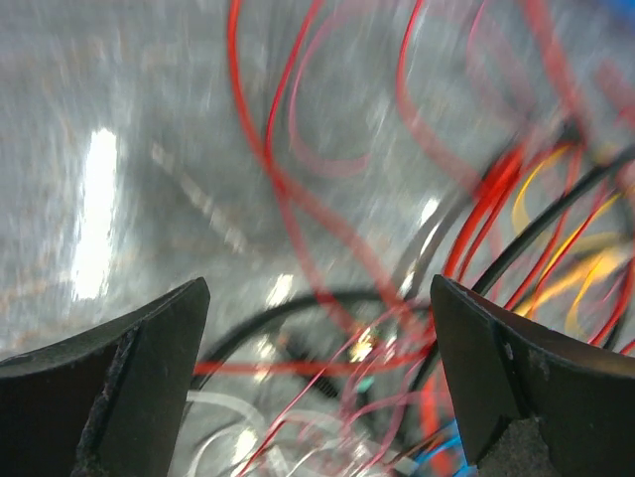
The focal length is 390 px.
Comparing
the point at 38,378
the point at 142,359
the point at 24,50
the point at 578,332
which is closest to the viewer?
the point at 38,378

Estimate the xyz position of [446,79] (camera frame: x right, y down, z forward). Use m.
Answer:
(0.059, -0.076, 0.183)

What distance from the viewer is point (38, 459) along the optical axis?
6.4 cm

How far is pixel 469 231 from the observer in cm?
20.4

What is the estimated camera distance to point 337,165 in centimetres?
17.8

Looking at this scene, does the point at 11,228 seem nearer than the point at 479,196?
Yes

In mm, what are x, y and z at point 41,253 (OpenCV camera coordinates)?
(-111, 5, 151)

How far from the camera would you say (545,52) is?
0.641 ft

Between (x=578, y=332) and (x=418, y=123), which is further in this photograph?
(x=578, y=332)

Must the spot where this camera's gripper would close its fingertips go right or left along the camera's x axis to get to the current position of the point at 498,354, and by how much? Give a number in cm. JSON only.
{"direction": "right", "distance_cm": 4.3}

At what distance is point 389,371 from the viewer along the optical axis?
206 mm

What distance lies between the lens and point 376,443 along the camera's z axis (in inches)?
8.52

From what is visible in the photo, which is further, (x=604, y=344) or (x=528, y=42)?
(x=604, y=344)

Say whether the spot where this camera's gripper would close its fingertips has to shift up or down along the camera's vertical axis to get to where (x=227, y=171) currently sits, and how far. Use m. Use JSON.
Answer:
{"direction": "up", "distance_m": 0.048}

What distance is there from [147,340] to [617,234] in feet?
0.90

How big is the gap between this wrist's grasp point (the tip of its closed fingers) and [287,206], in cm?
4.6

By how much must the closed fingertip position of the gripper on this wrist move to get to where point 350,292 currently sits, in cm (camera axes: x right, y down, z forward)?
(1.6, 0.8, 4.7)

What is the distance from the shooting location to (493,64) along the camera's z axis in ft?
0.62

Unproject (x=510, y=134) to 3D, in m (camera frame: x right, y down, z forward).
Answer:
(0.098, -0.055, 0.201)

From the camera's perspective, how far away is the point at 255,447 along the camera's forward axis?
0.661 ft

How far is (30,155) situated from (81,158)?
0.02 metres

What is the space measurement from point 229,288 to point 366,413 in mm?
102

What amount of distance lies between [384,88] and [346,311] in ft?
0.35

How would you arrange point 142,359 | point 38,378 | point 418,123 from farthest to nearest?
1. point 418,123
2. point 142,359
3. point 38,378

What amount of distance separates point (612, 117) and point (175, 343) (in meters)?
0.25

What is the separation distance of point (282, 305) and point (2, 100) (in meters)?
0.13

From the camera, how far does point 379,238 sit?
7.64 inches
